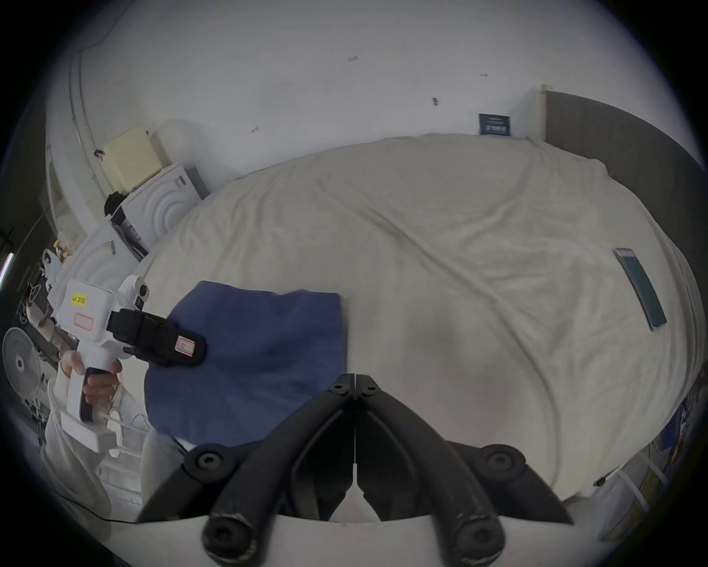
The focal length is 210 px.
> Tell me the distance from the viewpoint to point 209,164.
It's 42.9in away.
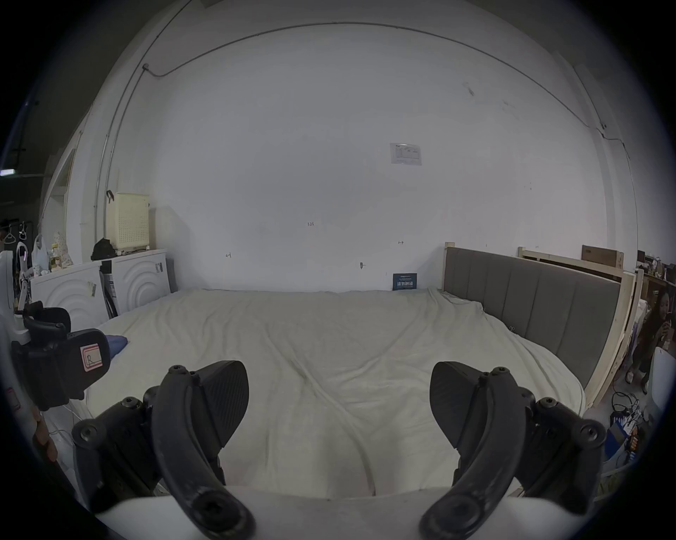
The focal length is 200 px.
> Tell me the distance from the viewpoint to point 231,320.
It's 31.9in away.
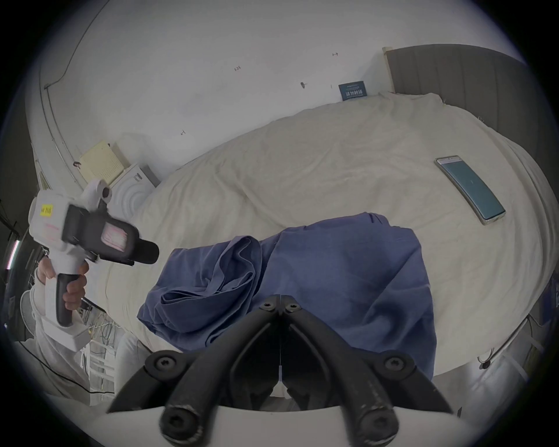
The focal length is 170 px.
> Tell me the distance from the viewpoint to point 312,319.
It's 2.9in away.
